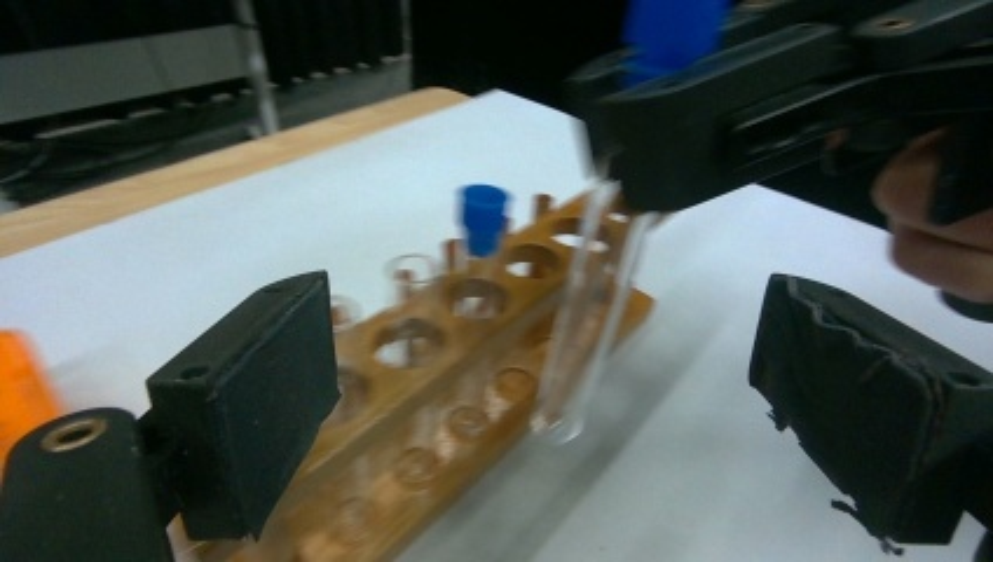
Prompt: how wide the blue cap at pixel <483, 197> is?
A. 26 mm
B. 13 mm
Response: B

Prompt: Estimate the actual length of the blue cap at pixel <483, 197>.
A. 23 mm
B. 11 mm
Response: A

